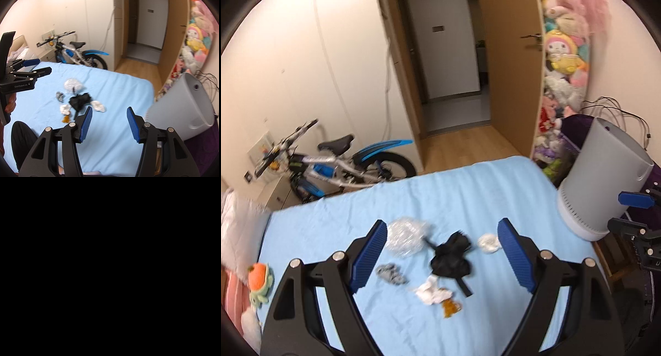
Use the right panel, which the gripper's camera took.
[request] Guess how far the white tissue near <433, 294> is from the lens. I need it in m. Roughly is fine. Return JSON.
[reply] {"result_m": 0.30}
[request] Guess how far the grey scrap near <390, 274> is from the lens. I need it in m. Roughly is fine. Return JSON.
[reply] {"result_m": 0.35}
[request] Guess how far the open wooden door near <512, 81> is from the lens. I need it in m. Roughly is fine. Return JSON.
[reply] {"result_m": 1.07}
